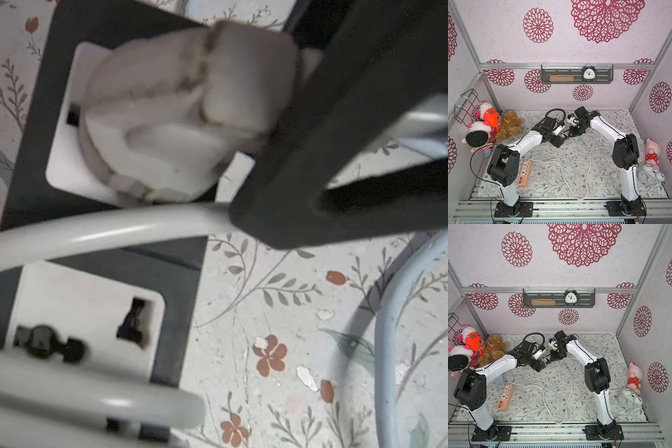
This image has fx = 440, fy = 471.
sensor-to-plug @ [173, 113] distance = 74 mm
sensor-to-spot at [230, 346] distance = 206 mm
sensor-to-spot at [261, 284] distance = 216 mm
